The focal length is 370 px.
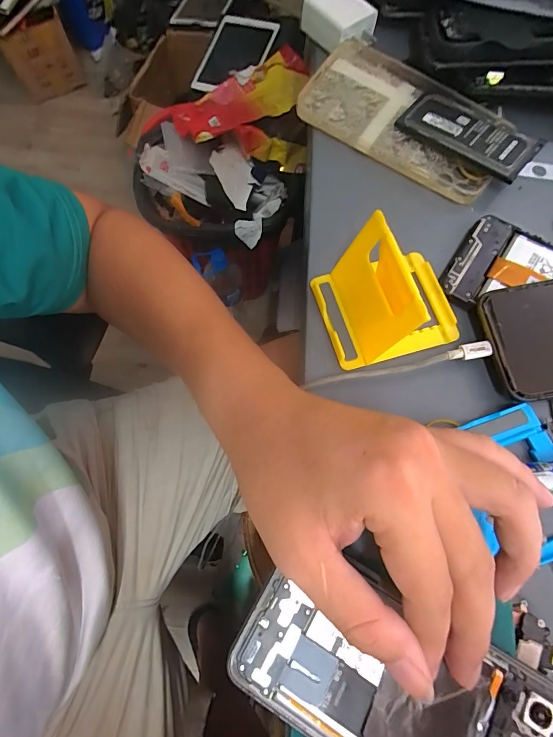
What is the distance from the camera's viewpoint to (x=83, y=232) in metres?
0.29

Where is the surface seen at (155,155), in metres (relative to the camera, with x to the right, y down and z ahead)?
(-0.235, -0.403, 0.709)

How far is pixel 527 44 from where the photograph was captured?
0.29 meters

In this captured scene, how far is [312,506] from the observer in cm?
15.2

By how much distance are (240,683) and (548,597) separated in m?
0.17

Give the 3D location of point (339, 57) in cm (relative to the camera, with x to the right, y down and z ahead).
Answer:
(4.9, -25.0, 31.5)

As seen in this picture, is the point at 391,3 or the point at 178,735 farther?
the point at 178,735

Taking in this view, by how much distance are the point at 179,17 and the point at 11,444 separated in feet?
4.64

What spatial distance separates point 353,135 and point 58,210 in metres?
0.23

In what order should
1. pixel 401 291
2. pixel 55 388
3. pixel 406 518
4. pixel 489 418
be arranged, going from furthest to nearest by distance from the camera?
pixel 55 388 > pixel 489 418 > pixel 401 291 > pixel 406 518

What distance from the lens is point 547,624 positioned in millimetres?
201

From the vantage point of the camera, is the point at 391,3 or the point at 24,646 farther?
the point at 391,3

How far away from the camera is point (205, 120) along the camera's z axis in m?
0.76

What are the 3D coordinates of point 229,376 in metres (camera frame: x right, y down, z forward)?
(-0.027, 0.005, 0.204)

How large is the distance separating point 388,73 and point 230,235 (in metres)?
0.44

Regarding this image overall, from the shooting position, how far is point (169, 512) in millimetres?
410

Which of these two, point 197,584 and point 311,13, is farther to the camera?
point 197,584

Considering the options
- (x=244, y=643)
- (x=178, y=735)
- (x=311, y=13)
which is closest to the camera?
(x=244, y=643)

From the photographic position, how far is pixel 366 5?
1.032ft

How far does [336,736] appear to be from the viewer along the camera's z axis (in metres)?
0.16

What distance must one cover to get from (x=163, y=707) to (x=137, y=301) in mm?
423

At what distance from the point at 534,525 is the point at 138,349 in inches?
40.12

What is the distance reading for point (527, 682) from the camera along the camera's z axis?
0.565 ft
